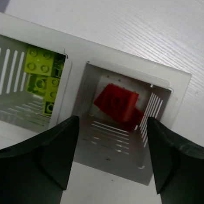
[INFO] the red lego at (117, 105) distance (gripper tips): 6 cm
